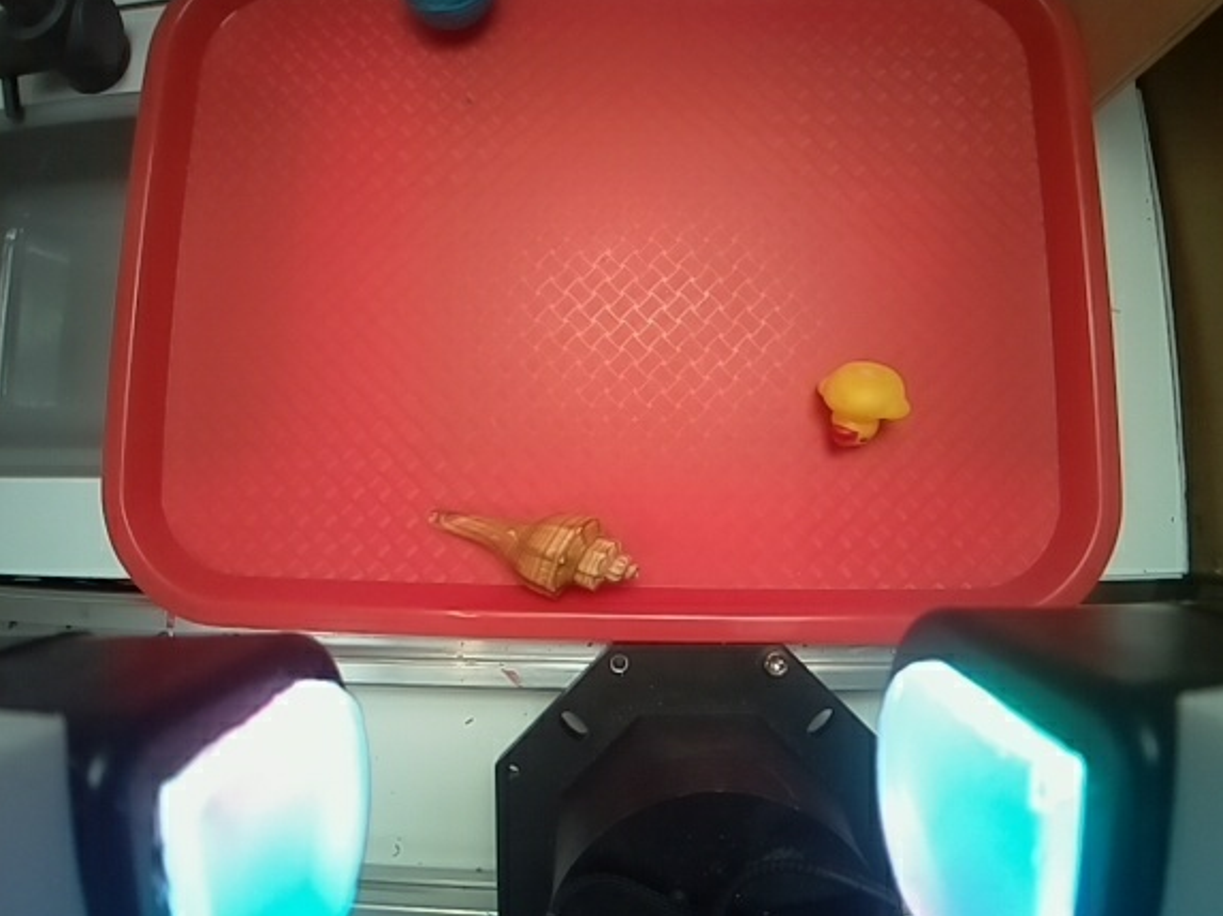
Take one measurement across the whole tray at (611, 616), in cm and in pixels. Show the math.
Real span: about 40.9 cm
Edge pixels: (120, 279), (1106, 290)
Span in pixels = sqrt((1106 - 120)^2 + (290 - 279)^2) = 986 px
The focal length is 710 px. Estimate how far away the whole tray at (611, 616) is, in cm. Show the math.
Depth = focal length * real span / span in pixels = 710 * 40.9 / 986 = 29.5 cm
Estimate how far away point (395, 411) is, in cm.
28.9
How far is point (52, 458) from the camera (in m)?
0.307
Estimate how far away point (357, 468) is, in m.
0.288
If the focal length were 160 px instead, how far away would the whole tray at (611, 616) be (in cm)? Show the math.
Depth = focal length * real span / span in pixels = 160 * 40.9 / 986 = 6.6 cm
